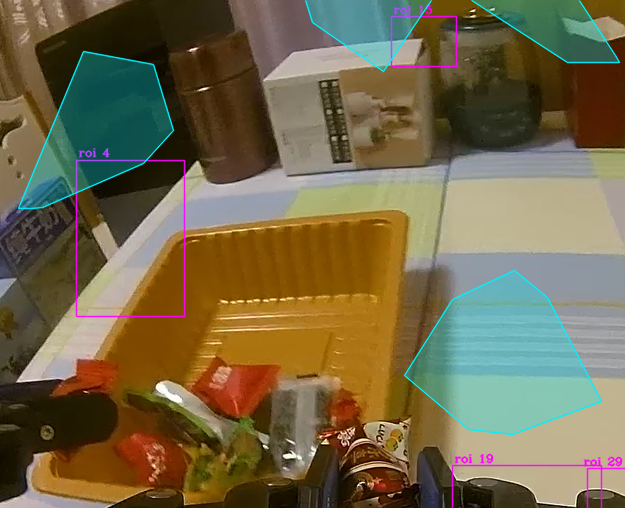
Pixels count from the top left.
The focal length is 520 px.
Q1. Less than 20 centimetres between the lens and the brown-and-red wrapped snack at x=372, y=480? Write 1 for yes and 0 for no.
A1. 1

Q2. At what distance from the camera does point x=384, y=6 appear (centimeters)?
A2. 143.5 centimetres

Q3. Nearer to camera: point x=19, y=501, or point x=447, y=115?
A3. Point x=19, y=501

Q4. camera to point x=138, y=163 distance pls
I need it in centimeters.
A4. 102.6 centimetres

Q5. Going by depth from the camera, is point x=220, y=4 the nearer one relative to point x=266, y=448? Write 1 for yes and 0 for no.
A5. 0

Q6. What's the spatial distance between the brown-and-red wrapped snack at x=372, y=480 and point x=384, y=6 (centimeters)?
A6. 154.0 centimetres

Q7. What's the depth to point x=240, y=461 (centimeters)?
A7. 28.7 centimetres

